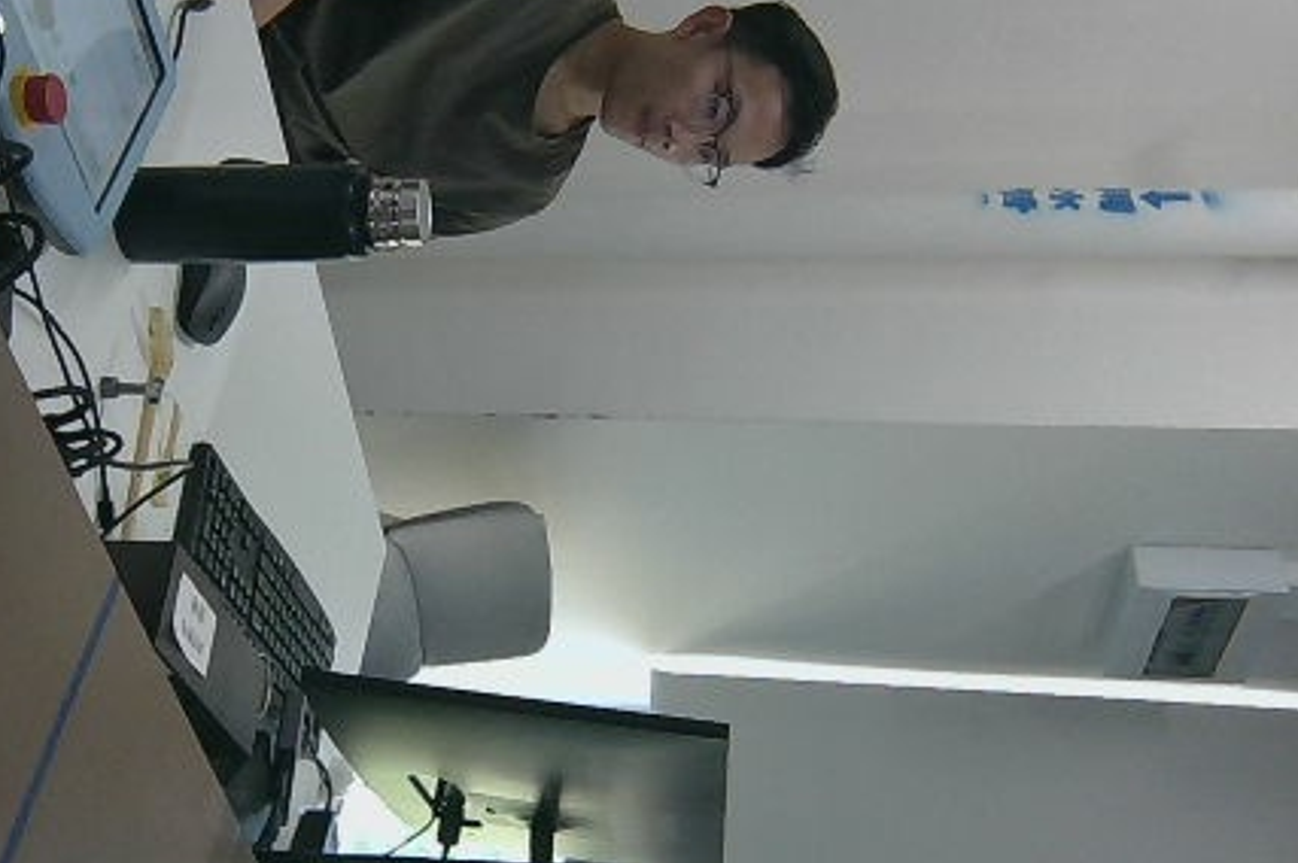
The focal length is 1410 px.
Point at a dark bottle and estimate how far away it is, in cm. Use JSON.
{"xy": [241, 211], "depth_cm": 101.7}
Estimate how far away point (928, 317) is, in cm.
244.6
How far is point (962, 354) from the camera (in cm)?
238.8
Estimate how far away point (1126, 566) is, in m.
2.508
